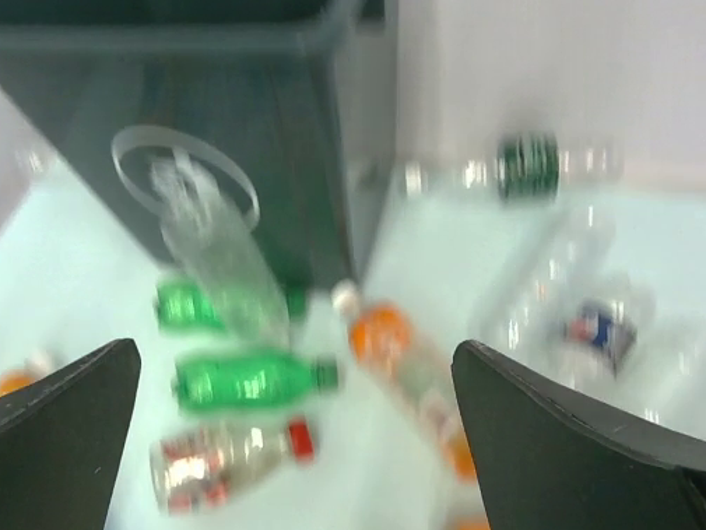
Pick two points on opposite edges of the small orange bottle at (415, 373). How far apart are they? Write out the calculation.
Real size ≈ 5.3 cm
Endpoints: (395, 391), (440, 352)
Apparent size = √((440 - 395)² + (391 - 352)²) = 60 px
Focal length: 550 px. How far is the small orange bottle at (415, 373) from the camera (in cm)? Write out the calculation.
Distance from the camera = focal length · real size / apparent size = 550 · 5.3 / 60 = 48.6 cm
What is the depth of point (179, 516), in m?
0.515
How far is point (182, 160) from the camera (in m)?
0.446
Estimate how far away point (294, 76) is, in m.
0.331
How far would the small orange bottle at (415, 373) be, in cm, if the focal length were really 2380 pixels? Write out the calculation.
Distance from the camera = focal length · real size / apparent size = 2380 · 5.3 / 60 = 210.2 cm
